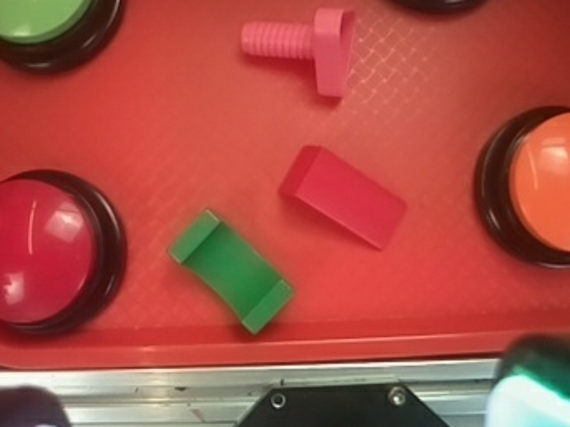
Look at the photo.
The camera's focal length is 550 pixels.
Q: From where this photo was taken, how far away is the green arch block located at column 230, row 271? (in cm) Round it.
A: Roughly 29 cm from the viewpoint.
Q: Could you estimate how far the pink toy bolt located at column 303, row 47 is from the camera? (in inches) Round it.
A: 11 in.
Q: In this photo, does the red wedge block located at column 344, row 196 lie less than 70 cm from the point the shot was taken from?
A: yep
